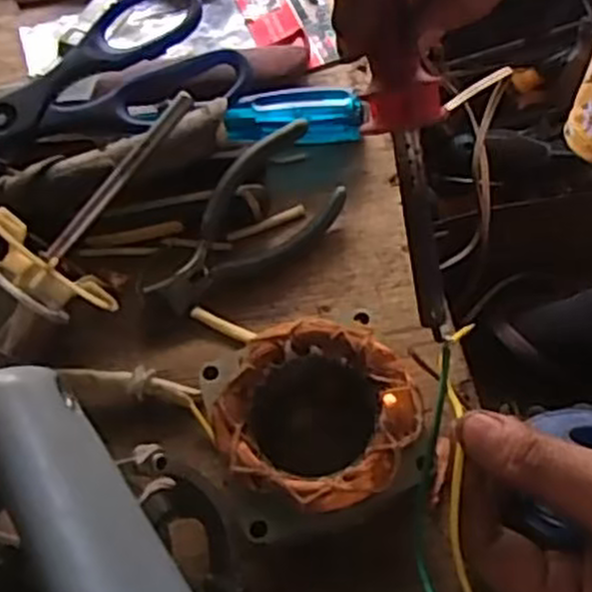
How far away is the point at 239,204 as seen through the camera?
1.229ft

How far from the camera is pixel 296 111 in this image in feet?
1.255

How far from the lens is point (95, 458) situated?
0.210 metres

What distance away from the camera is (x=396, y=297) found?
352 millimetres

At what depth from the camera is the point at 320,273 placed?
0.364 metres

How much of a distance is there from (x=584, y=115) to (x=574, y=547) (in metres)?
0.354

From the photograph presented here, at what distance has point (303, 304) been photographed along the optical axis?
0.356 metres

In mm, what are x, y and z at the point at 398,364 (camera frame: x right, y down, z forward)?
(40, 26, 291)

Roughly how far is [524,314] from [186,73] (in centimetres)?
37.4

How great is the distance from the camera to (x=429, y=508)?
305 millimetres

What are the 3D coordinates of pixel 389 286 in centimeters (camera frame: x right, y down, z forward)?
(4.4, -0.5, 35.6)

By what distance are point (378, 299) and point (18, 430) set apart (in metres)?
0.192

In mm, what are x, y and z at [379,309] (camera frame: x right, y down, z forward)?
(39, 6, 351)

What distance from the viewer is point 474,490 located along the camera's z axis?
25.5cm

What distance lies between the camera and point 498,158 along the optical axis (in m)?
0.654
